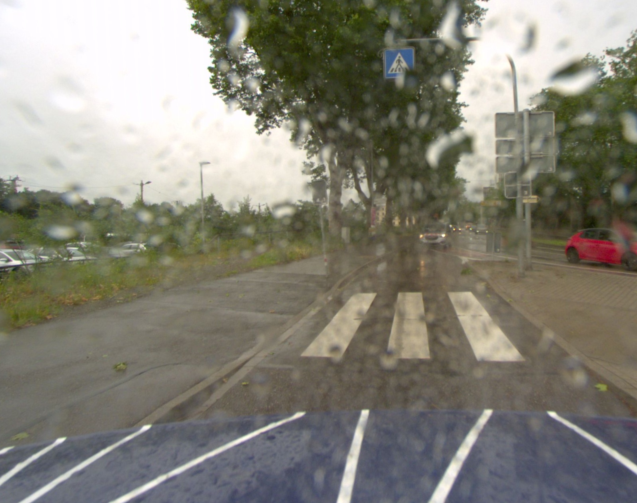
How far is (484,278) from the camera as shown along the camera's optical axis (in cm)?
889

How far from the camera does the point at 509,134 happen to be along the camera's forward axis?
989 cm

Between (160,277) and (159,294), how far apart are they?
265 cm

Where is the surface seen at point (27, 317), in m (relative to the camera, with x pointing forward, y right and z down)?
(6.40, -4.45, 1.00)

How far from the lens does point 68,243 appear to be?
19607 mm

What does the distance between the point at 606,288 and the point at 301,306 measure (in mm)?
6627

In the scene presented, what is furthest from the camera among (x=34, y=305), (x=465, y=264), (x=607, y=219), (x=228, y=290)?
(x=607, y=219)

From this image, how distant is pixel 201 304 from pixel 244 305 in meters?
0.89

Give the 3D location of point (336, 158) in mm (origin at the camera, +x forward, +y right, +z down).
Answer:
(24157, 1305, -6262)

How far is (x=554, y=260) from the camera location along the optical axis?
1384 centimetres

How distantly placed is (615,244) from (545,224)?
64647 mm

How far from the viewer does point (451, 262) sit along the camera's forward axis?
13760 mm

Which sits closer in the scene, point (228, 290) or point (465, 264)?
point (228, 290)

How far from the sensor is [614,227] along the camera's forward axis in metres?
37.5

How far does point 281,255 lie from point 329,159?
1163cm

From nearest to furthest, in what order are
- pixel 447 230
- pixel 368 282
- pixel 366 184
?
pixel 368 282
pixel 447 230
pixel 366 184

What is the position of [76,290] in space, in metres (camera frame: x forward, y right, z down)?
(8.89, -5.24, 0.83)

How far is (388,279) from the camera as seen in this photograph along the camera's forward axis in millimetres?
10235

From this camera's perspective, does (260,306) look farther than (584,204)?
No

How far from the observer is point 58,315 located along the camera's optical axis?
721 centimetres

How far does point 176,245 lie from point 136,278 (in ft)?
31.4

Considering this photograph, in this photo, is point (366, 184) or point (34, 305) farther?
point (366, 184)

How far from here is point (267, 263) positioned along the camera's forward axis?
14.4 metres
